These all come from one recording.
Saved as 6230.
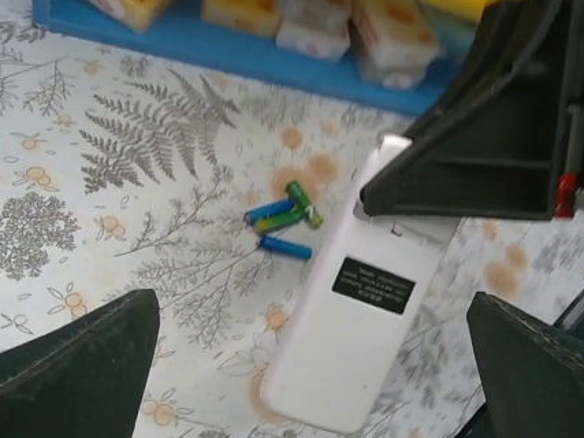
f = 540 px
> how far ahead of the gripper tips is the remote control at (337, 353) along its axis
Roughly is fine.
35 mm
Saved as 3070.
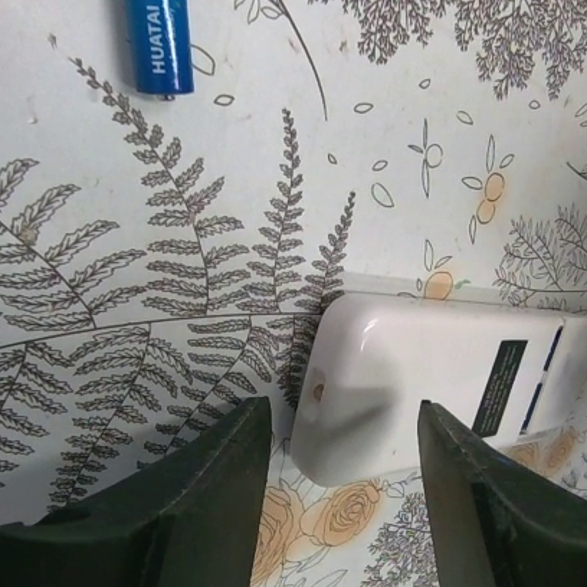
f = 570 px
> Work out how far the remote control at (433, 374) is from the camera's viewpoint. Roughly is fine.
164 mm
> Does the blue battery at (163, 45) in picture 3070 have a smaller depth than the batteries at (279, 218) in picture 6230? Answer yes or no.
Yes
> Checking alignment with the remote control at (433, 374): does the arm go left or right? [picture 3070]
Right
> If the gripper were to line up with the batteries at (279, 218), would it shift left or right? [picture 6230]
Left
